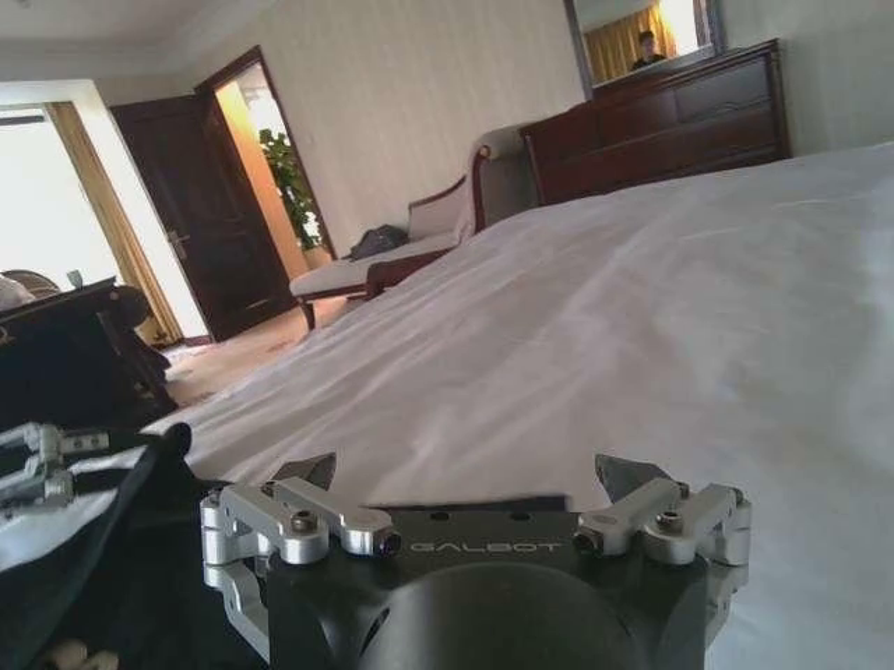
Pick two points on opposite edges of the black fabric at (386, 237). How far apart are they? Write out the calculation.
Physical size ≈ 42.8 cm
Edges: (351, 249), (406, 231)
Size in pixels = sqrt((406 - 351)^2 + (249 - 231)^2) = 58 px
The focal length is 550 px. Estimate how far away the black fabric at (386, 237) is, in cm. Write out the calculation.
Depth = focal length * physical size / size in pixels = 550 * 42.8 / 58 = 405.9 cm
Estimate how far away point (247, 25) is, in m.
4.128
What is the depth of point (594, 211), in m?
1.072
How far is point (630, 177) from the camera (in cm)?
263.9
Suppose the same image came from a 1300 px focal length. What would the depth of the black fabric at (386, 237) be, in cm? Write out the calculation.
Depth = focal length * physical size / size in pixels = 1300 * 42.8 / 58 = 959.3 cm
